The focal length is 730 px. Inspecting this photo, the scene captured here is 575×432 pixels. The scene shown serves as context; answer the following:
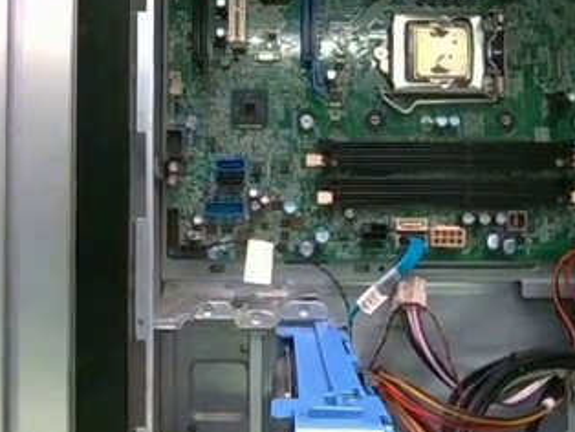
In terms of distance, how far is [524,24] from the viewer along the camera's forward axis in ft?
1.370

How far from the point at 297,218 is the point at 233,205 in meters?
0.037

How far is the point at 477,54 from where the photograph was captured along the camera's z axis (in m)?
0.415

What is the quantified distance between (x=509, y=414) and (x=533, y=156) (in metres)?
0.148

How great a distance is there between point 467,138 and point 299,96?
9.9 centimetres

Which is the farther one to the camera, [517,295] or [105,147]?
[517,295]

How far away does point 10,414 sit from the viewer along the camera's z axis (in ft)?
1.412

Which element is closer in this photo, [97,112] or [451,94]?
[97,112]

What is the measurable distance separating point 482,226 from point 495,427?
114mm

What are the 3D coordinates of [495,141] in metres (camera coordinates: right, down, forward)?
(0.118, -0.042, 0.411)

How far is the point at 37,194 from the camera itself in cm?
43.4

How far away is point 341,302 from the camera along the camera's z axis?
1.377ft

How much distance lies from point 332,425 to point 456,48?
1.067 ft

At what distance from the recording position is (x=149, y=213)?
267mm

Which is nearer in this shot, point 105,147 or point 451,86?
point 105,147

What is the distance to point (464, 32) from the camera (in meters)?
0.415

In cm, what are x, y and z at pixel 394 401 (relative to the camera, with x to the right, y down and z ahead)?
(5.5, 9.5, 37.0)

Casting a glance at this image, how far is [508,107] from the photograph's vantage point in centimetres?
41.6

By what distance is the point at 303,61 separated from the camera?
41.7 cm

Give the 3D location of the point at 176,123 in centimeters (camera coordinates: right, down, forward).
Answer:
(-6.3, -5.3, 41.6)

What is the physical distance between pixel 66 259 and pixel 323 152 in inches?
6.52
